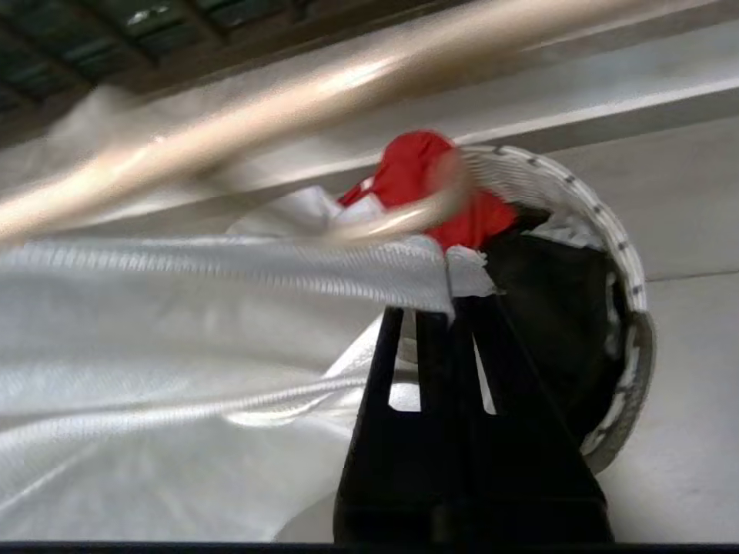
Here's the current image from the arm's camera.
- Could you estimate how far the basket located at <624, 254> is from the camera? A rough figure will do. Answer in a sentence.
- The camera is 41cm from the basket located at <624, 254>.
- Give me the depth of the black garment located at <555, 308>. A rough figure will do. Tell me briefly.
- About 43cm from the camera.
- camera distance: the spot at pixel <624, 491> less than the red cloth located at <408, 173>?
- No.
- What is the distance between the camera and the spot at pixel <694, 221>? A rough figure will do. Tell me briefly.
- Somewhere near 69cm.
